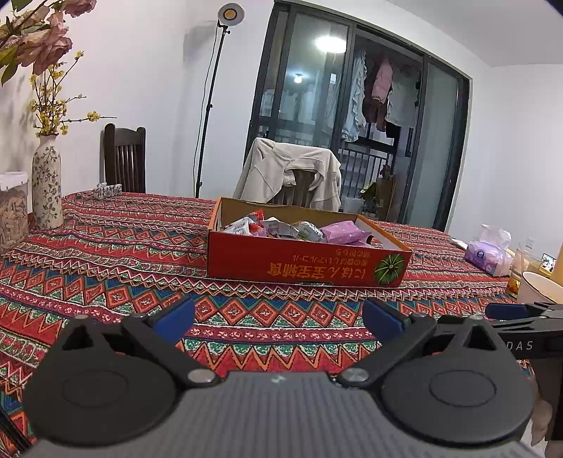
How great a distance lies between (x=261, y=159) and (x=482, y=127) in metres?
2.76

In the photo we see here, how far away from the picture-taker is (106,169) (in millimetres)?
800

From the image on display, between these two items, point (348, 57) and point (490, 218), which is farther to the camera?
point (490, 218)

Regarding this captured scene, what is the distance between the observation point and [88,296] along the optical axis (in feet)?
0.83

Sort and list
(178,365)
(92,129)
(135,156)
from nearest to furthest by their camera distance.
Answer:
(178,365) < (92,129) < (135,156)

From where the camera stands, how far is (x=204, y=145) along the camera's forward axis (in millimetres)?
1794

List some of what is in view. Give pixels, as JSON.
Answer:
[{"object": "clear jar", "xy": [12, 211]}]

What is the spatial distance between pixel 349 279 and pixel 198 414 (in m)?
0.38

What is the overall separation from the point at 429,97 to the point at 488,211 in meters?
1.56

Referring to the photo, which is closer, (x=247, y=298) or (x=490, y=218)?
(x=247, y=298)

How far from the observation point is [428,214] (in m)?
2.64

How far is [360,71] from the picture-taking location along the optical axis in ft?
7.95

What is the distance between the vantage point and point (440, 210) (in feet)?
8.53

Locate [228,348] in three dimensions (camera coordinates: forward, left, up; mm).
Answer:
(241, 50, -112)

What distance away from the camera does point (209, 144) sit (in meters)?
1.82

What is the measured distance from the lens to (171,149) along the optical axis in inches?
70.12

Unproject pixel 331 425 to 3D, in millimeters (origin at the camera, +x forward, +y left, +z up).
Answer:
(43, -11, -39)

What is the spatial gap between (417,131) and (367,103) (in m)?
0.83
